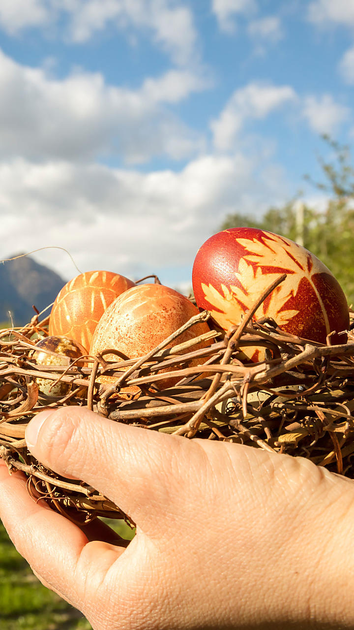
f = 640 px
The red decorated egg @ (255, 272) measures 4.2 cm across.
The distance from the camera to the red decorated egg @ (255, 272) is 21.8 cm.
